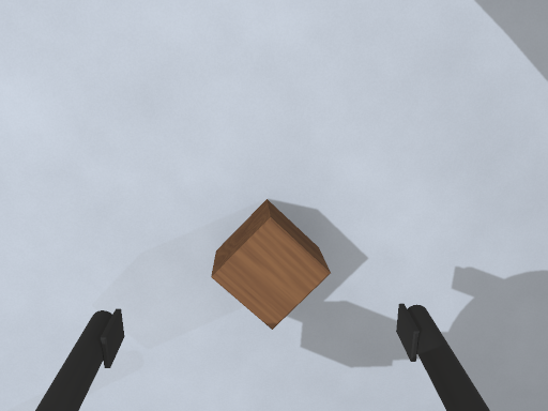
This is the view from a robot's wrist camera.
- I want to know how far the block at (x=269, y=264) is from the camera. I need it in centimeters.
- 19 centimeters
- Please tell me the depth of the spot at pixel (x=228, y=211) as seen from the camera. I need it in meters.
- 0.22 meters
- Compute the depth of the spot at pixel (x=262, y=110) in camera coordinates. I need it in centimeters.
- 21 centimeters
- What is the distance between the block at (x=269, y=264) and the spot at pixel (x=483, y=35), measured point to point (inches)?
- 5 inches
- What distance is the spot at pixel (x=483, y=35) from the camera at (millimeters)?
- 204 millimeters
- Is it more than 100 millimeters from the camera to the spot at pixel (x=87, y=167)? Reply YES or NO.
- YES
